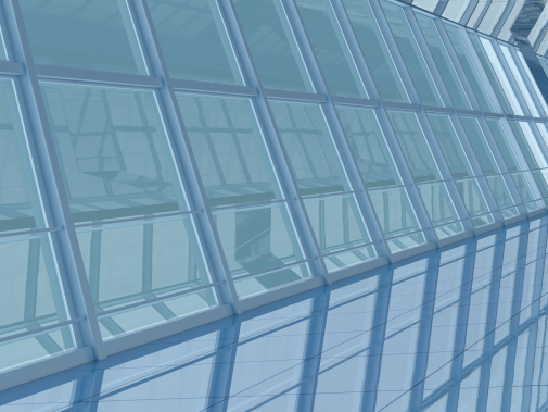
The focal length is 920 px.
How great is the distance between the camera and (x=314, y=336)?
730cm

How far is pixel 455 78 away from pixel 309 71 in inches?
949

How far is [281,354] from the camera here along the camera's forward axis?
21.9 feet

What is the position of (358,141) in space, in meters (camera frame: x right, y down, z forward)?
(2.96, -2.16, 33.58)

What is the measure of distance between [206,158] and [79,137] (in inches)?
342

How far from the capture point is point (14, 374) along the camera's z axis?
692 centimetres

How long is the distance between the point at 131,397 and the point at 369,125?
28175 millimetres

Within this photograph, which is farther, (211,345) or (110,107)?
(110,107)

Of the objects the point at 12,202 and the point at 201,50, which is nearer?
the point at 201,50

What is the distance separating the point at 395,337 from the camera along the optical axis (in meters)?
6.74

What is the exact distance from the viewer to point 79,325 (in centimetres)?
769

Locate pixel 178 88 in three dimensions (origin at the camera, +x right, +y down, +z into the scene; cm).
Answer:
(-101, -119, 993)

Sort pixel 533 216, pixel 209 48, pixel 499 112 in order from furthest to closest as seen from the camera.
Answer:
1. pixel 209 48
2. pixel 499 112
3. pixel 533 216

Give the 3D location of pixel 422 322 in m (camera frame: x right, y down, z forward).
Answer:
(1.09, 0.80, 7.26)

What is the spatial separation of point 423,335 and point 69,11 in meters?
42.6

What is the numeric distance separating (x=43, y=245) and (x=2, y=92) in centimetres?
800

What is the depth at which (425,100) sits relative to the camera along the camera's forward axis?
34.4m

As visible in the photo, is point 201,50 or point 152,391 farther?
point 201,50

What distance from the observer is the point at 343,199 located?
33.6 m

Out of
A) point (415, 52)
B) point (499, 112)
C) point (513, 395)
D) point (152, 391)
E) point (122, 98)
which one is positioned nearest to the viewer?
point (513, 395)

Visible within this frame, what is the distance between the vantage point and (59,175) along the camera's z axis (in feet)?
25.6

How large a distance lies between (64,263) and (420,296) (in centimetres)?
314

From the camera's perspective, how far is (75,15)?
46.2 m
